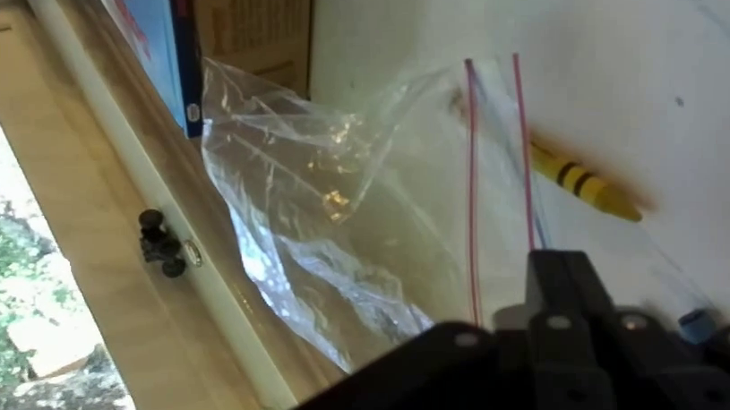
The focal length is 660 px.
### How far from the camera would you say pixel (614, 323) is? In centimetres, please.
Depth: 12.2cm.

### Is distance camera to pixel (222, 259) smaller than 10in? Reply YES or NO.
NO

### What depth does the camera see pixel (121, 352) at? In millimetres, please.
Approximately 402mm.

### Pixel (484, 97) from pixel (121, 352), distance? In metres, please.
Approximately 0.287m.

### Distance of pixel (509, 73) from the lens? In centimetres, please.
Pixel (509, 73) sits about 20.3cm away.

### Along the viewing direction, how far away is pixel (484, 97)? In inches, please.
Pixel (484, 97) sits about 8.5in away.

